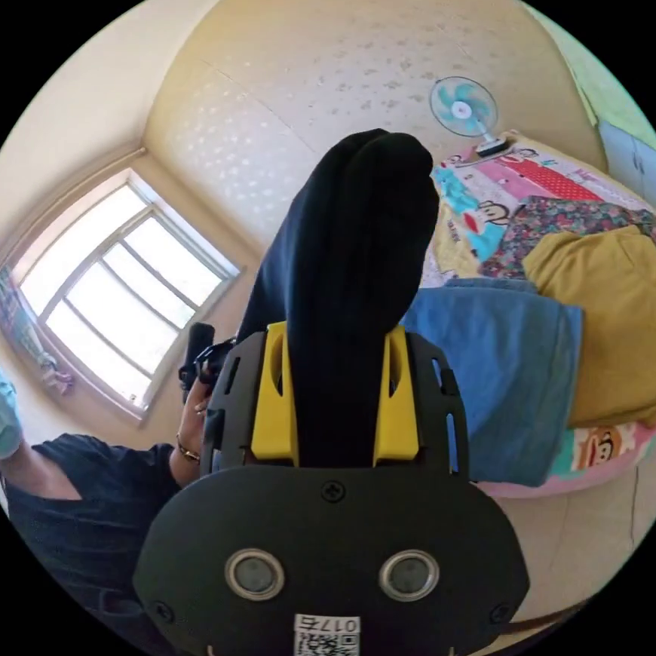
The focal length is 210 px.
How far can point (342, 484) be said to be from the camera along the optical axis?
0.045 m

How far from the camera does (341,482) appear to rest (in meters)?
0.046

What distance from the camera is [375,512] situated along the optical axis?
0.039 metres

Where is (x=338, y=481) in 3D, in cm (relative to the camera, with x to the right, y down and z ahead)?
(0.2, 4.0, 4.6)

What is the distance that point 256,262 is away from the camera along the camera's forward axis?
6.765 feet

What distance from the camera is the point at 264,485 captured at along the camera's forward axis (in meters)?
0.044

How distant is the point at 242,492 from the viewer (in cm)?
4.3

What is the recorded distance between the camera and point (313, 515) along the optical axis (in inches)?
1.53

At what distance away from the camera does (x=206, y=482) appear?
43 millimetres

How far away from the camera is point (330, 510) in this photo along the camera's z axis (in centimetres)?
4.0
